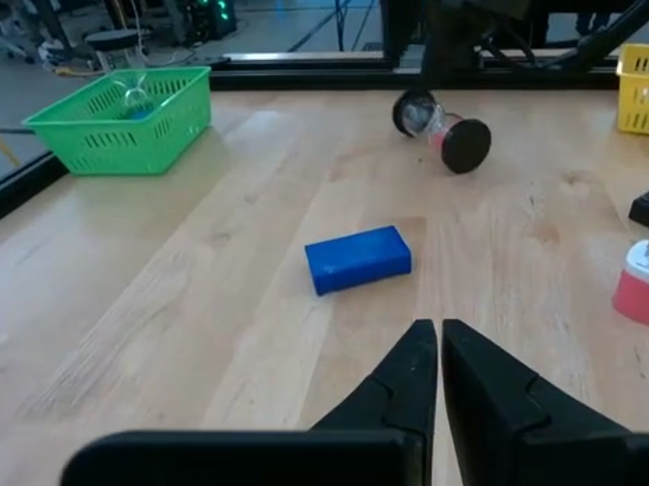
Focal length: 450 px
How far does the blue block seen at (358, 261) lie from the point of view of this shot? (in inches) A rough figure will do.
Depth: 11 in.
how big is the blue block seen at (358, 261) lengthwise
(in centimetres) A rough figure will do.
Approximately 6 cm.
